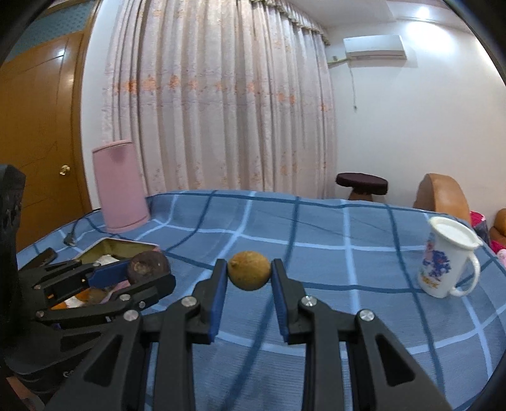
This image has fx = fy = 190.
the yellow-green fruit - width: 1.0 inches
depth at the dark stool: 64.4 inches
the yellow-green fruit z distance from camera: 4.2 inches
